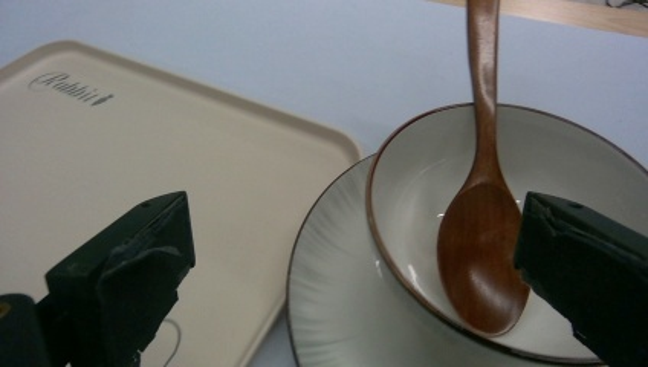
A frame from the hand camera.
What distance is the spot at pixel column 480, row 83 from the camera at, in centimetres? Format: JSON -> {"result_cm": 16}
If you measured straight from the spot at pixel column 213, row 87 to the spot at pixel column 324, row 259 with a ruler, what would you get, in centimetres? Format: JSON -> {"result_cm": 19}
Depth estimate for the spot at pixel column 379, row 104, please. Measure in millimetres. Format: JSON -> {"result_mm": 280}
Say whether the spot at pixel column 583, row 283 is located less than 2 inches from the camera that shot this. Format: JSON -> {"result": false}
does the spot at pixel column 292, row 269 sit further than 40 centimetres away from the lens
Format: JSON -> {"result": false}
